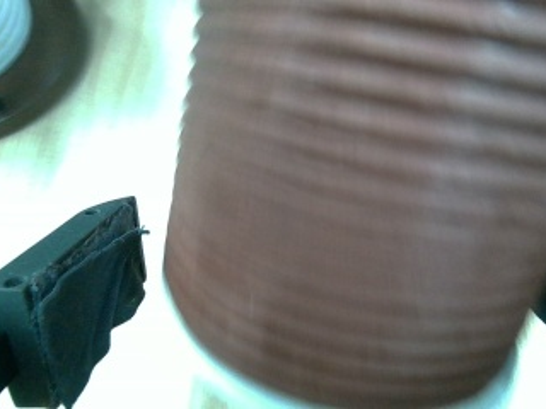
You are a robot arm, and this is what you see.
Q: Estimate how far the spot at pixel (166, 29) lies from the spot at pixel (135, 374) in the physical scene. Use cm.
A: 16.4
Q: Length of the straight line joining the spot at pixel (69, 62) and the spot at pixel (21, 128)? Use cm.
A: 3.7
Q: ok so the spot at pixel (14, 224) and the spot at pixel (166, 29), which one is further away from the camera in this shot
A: spot at pixel (166, 29)
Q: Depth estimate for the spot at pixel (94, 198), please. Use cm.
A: 16.7
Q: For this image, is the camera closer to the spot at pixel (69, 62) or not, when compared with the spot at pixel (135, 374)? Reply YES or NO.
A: NO
